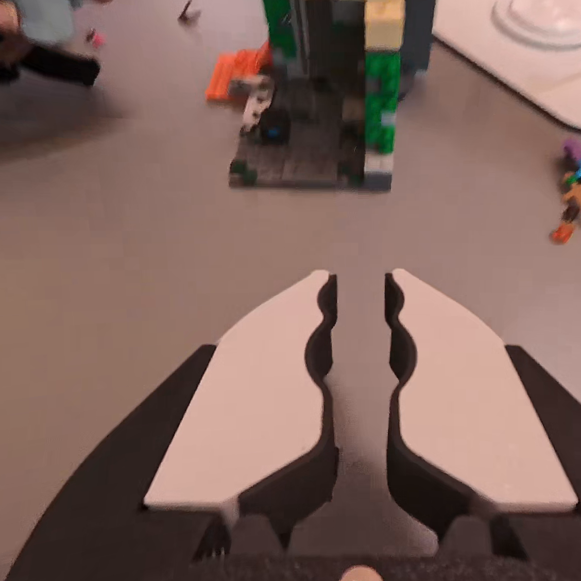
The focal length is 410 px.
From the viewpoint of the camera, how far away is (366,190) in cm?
24.3

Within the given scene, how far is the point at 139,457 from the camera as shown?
0.075 m

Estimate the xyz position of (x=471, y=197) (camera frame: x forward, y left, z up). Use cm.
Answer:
(22.9, -10.8, 5.5)

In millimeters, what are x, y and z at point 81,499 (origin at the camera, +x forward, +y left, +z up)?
(69, 31, -32)

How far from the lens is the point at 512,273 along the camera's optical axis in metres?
0.199

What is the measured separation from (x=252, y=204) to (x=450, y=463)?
207 mm

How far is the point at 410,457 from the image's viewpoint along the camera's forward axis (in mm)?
67

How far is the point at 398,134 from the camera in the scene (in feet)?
0.864

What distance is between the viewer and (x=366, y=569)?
0.050 m

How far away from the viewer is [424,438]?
0.069 meters

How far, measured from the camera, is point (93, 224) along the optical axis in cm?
26.0

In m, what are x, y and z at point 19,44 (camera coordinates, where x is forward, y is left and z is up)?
(0.289, 0.157, 0.148)

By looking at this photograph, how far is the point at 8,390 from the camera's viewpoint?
0.213 metres

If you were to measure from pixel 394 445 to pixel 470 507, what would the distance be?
16mm
